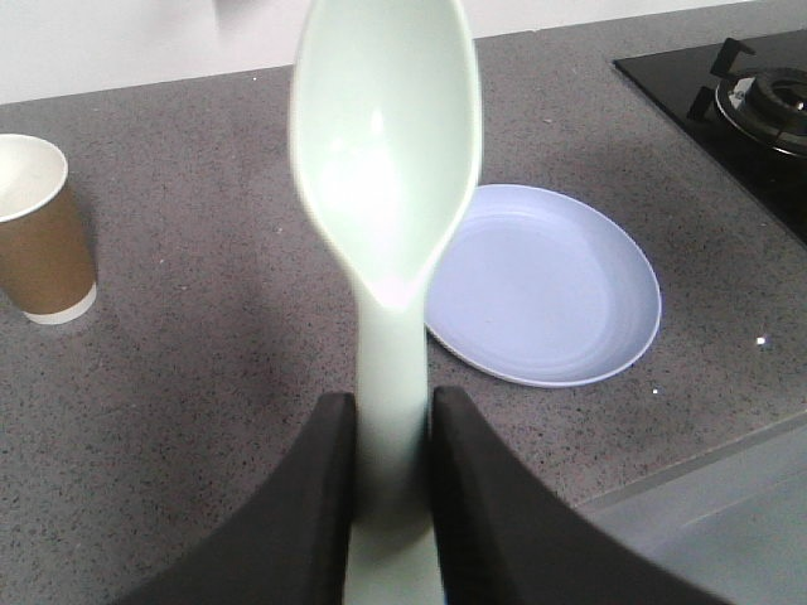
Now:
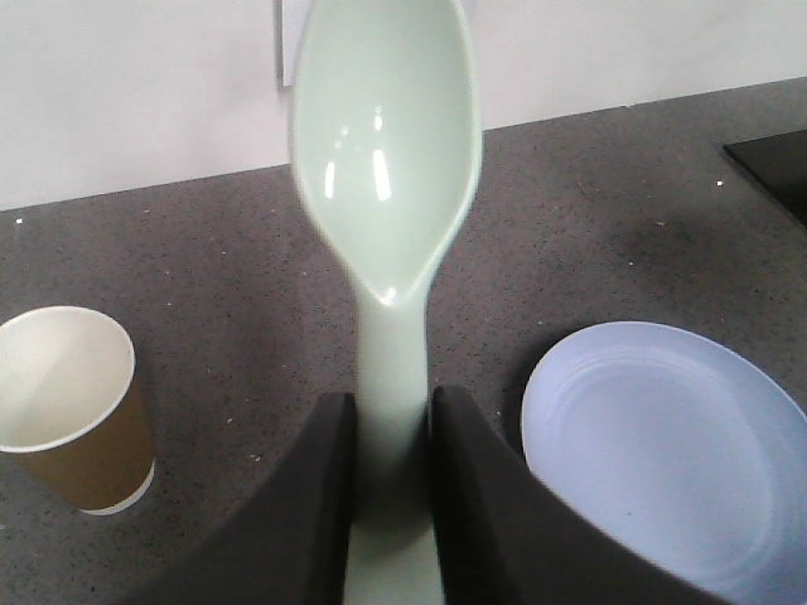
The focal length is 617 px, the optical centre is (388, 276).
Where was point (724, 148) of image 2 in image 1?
[614, 63]
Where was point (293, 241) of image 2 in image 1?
[224, 133]
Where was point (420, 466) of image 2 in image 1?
on the gripper
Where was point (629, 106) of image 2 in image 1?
[535, 31]
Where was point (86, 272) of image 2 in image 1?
hidden
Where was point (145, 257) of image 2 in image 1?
[93, 144]
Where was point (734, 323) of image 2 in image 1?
[600, 193]
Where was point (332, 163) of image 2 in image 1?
moved
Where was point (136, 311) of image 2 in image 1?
[84, 184]
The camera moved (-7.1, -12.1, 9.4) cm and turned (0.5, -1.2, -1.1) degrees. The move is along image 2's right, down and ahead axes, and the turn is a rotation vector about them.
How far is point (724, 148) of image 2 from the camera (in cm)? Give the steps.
In image 1: (614, 63)
Lens distortion: small
With the camera's turn undone = (614, 63) rotated by (-0.5, 1.2, 1.1) degrees = (632, 72)
Parallax in x = 632 − 724 = -92 px
Pixels from centre = 632 − 388 = 244 px
Depth = (focal length × move right − pixels from centre × move ahead) ÷ parallax = (617 × (-7.1) − 244 × 9.4) ÷ (-92) = (-4380.7 − 2293.6) ÷ (-92) = -6674.3 ÷ (-92) = 72.5 cm
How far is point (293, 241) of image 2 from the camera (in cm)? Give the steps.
In image 1: (224, 133)
Lens distortion: small
With the camera's turn undone = (224, 133) rotated by (-0.5, 1.2, 1.1) degrees = (241, 136)
Parallax in y = 136 − 241 = -105 px
Pixels from centre = 136 − 276 = -140 px
Depth = (focal length × move down − pixels from centre × move ahead) ÷ parallax = (617 × (-12.1) − (-140) × 9.4) ÷ (-105) = (-7465.7 − (-1316)) ÷ (-105) = -6149.7 ÷ (-105) = 58.6 cm
